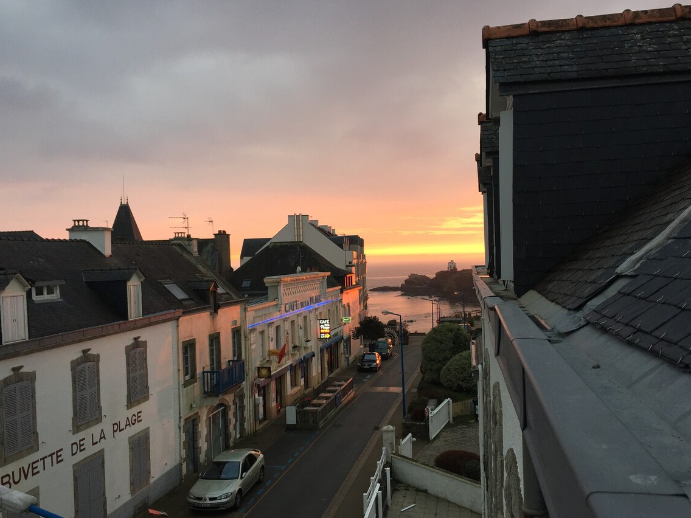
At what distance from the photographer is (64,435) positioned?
1547cm

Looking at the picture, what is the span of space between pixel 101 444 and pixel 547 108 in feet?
54.1

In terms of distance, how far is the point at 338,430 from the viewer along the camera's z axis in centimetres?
2955

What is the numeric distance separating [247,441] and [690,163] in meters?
25.6

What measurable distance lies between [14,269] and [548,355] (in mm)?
16688

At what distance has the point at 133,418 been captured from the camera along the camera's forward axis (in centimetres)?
1870

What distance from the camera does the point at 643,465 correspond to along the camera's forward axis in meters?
1.45

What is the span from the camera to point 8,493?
8021 millimetres

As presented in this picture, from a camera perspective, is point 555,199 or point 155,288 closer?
point 555,199

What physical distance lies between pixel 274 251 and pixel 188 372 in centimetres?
2443

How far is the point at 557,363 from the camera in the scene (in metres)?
2.46

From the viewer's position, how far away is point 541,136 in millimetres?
6643

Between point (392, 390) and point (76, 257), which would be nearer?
point (76, 257)

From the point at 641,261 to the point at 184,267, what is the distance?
2540cm

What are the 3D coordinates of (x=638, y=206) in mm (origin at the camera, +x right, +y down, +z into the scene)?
(3260, -585, 6062)

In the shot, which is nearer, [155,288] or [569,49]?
[569,49]

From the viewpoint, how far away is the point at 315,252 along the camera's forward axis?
5285cm

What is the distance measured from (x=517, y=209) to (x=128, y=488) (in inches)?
681

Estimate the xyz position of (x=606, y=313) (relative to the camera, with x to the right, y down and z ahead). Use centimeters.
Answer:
(166, 35, 347)

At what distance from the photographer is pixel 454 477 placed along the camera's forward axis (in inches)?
736

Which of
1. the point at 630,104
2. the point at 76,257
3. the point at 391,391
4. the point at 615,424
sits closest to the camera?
the point at 615,424

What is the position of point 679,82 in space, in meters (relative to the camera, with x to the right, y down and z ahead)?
(3.88, -2.05, 6.36)

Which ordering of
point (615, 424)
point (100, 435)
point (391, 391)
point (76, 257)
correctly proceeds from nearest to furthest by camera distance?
point (615, 424) → point (100, 435) → point (76, 257) → point (391, 391)
